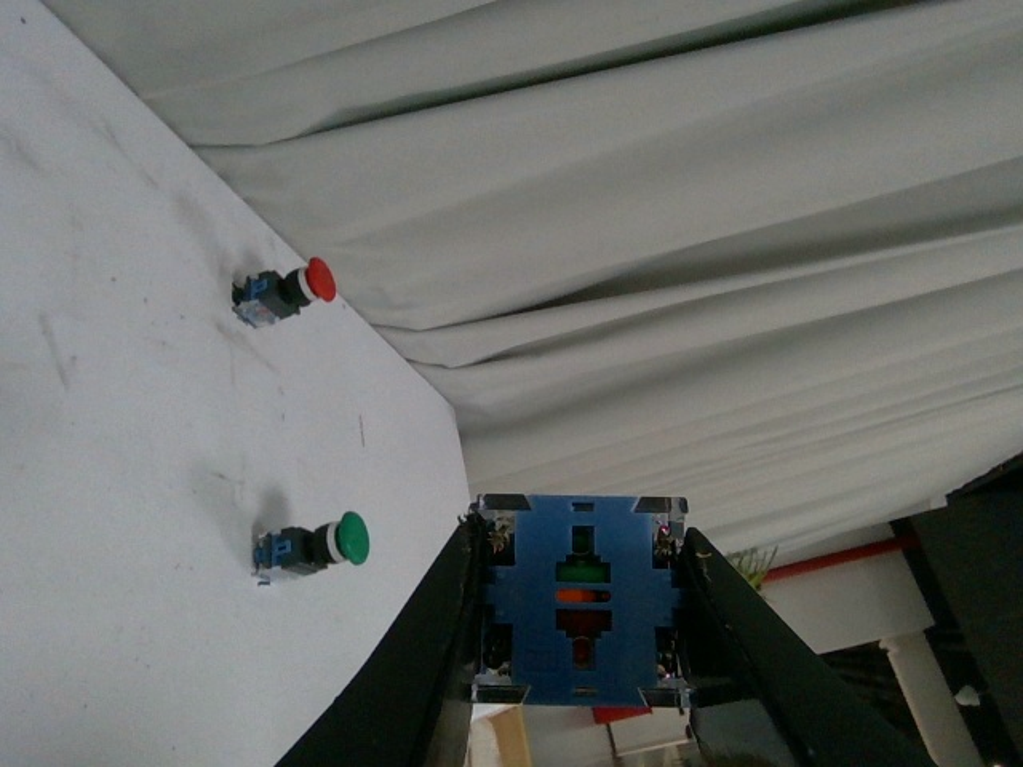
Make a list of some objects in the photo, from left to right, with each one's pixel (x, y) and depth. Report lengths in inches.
1. green push button: [352, 536], 17.2 in
2. grey curtain: [758, 262], 30.2 in

